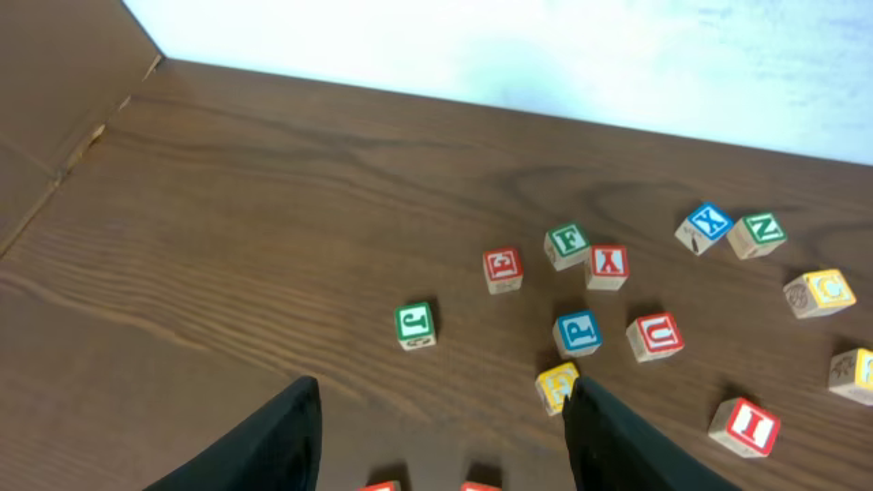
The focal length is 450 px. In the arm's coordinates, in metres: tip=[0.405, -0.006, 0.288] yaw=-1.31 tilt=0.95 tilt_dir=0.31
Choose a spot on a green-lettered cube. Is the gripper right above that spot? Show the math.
Green-lettered cube: pixel (413, 319)
Spot straight below the gripper: (462, 459)
Offset right in the image ≈ -0.040 m
Offset up in the image ≈ 0.108 m
Image right, in the arm's axes = (cos(yaw), sin(yaw)) = (cos(-1.31), sin(-1.31)) = (0.258, -0.966)
Image up, in the arm's axes = (-sin(yaw), cos(yaw)) = (0.966, 0.258)
Move = offset right · image right + offset up · image up = -0.040 · (0.258, -0.966) + 0.108 · (0.966, 0.258) = (0.094, 0.067) m
Target = tip + move = (0.405, -0.006) + (0.094, 0.067) = (0.499, 0.061) m
Length of the move = √(0.094² + 0.067²) = 0.115 m
Lined up (within 0.02 m)? 0.115 ≥ 0.02, so no
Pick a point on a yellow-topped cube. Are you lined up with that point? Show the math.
Yellow-topped cube: pixel (850, 379)
Spot straight below the gripper: (462, 459)
Offset right in the image ≈ 0.295 m
Offset up in the image ≈ 0.055 m
Image right, in the arm's axes = (cos(yaw), sin(yaw)) = (cos(-1.31), sin(-1.31)) = (0.258, -0.966)
Image up, in the arm's axes = (-sin(yaw), cos(yaw)) = (0.966, 0.258)
Move = offset right · image right + offset up · image up = 0.295 · (0.258, -0.966) + 0.055 · (0.966, 0.258) = (0.129, -0.271) m
Target = tip + move = (0.405, -0.006) + (0.129, -0.271) = (0.534, -0.277) m
Length of the move = √(0.129² + (-0.271)²) = 0.300 m
Lined up (within 0.02 m)? 0.300 ≥ 0.02, so no
